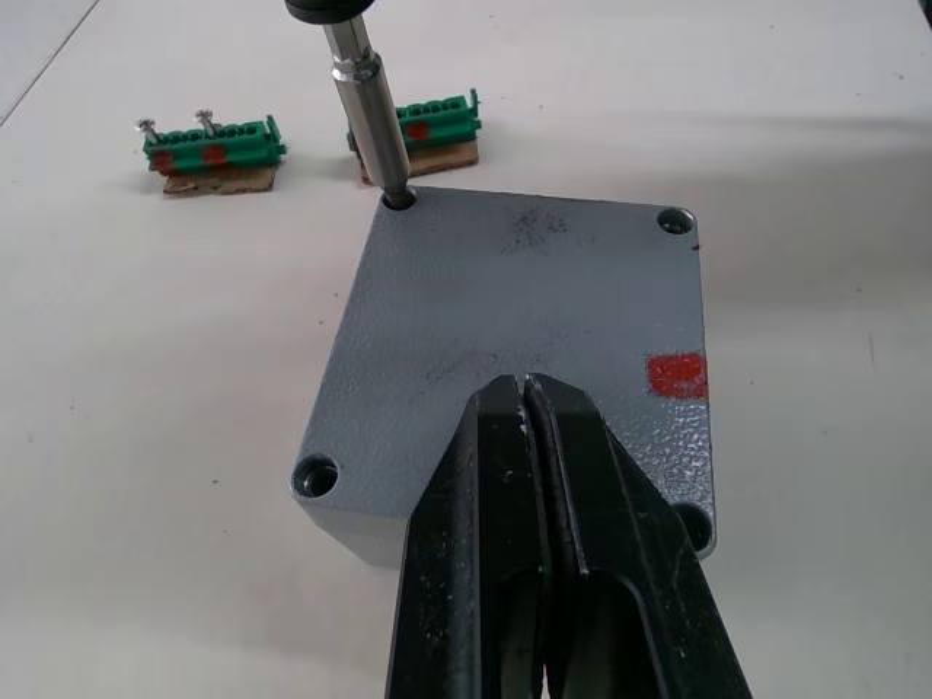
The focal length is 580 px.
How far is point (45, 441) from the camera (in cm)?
16.3
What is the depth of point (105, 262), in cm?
19.6
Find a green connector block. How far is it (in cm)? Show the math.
Position in the image: (251, 144)
Opposite edges: (149, 159), (280, 138)
Size in pixels = sqrt((280 - 149)^2 + (159 - 138)^2) = 133 px
True size ≈ 4.7 cm
Distance from the camera = focal length * true size / size in pixels = 580 * 4.7 / 133 = 20.5 cm
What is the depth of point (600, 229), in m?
0.125
